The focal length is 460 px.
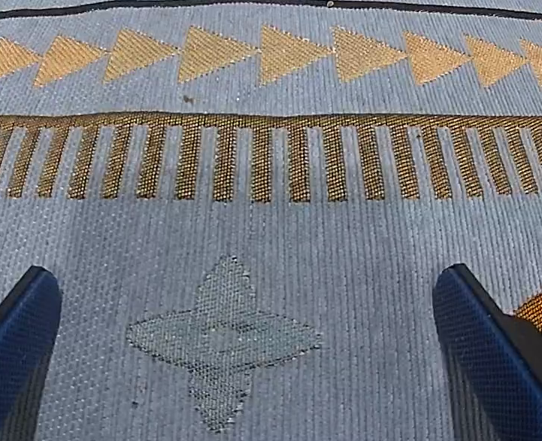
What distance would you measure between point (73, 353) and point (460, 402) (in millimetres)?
95

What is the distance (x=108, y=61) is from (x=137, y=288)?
0.277 ft

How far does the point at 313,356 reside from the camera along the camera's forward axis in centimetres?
10.8

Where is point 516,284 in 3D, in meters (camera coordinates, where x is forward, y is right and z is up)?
(0.116, 0.068, -0.020)

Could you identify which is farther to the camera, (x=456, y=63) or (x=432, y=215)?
(x=456, y=63)

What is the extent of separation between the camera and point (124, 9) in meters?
0.162

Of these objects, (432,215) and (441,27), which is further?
(441,27)

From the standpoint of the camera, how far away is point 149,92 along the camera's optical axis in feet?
0.468

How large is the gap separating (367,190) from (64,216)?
3.37 inches

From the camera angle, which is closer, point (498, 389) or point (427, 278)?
point (498, 389)

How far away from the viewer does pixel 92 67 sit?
0.148 metres

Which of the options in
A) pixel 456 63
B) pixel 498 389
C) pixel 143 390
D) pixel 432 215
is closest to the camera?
pixel 498 389

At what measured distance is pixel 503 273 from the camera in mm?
118

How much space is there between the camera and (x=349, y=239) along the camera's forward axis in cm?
12.2

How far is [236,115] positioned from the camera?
14.0 cm

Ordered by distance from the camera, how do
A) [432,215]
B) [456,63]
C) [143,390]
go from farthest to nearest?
[456,63] → [432,215] → [143,390]

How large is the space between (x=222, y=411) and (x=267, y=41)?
121 mm

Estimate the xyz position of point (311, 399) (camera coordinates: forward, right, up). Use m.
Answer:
(0.103, 0.010, -0.042)

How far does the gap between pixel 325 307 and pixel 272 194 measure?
35 mm

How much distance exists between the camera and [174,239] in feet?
0.394

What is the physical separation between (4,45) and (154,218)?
104 millimetres

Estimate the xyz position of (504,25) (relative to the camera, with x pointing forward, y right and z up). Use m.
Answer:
(0.165, 0.100, 0.077)

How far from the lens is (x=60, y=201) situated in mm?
123
